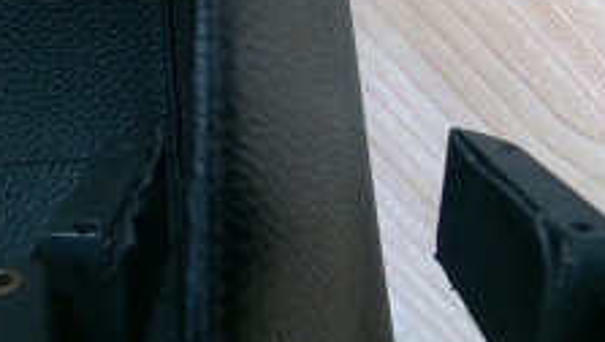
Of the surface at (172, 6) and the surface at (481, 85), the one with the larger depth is the surface at (481, 85).
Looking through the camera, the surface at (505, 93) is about 18cm away.
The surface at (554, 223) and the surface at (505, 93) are 11cm apart.
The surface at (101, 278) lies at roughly 7cm from the camera.
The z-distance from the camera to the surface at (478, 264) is 9cm.
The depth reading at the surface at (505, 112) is 17cm.
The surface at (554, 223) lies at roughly 7cm from the camera.
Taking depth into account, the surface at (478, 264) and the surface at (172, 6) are 10cm apart.
